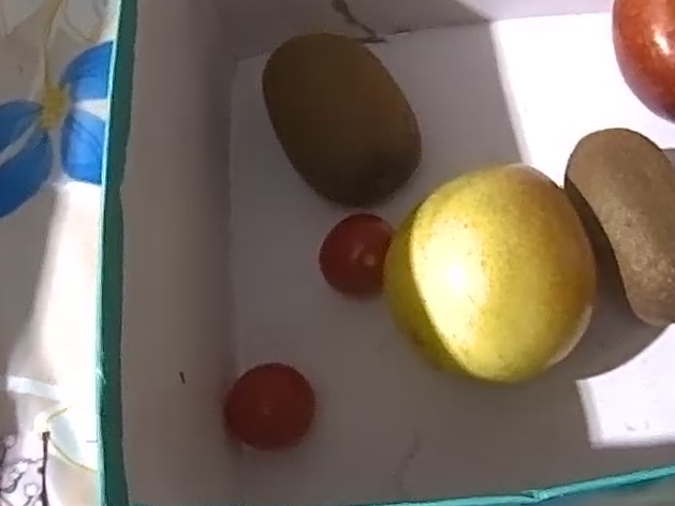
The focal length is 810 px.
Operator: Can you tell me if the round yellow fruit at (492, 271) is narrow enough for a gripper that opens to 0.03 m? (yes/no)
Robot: no
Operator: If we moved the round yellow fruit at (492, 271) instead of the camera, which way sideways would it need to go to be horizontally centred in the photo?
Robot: left
